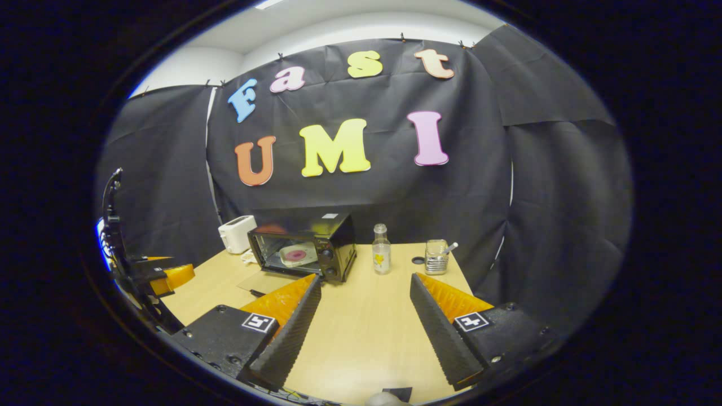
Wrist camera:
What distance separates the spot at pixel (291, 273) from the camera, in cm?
I'd estimate 54.5 centimetres.
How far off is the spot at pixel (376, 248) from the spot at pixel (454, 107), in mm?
It's about 781 millimetres.
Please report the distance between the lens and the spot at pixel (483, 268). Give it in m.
That's 0.775 metres.
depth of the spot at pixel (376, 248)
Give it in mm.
536 millimetres, roughly.
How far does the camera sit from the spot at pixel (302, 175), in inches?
Maybe 33.4 inches.
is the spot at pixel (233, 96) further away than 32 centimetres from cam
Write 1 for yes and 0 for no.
1
